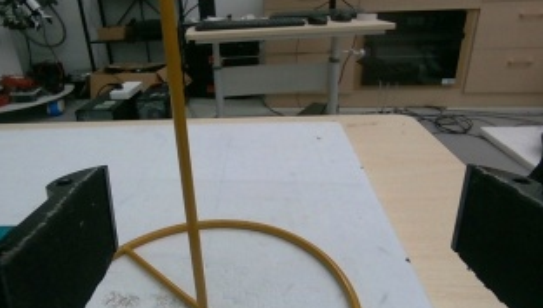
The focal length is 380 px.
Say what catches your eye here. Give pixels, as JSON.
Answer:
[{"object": "yellow wire stand", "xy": [190, 211]}]

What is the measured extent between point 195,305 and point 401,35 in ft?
8.582

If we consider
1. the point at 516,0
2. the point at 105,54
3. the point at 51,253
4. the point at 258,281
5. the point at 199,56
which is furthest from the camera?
the point at 105,54

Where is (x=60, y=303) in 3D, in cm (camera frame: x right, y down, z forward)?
(-3.8, 2.7, 6.4)

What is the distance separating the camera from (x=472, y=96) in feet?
8.528

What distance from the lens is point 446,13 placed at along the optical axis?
96.40 inches

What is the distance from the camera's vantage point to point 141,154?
1.253ft

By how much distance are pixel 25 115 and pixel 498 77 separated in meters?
3.259

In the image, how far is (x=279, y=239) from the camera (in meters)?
0.249

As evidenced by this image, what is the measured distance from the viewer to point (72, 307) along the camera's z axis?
0.223 feet

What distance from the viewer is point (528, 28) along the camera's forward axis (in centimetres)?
242.0

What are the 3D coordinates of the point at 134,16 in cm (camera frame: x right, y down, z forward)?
(-117.2, -117.6, 318.7)

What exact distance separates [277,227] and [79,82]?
3230mm

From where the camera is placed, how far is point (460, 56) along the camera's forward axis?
252.9 centimetres

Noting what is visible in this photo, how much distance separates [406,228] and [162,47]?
3.108 m

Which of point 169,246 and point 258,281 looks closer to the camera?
point 258,281

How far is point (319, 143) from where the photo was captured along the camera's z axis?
0.398 metres

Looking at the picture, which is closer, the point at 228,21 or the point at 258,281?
the point at 258,281
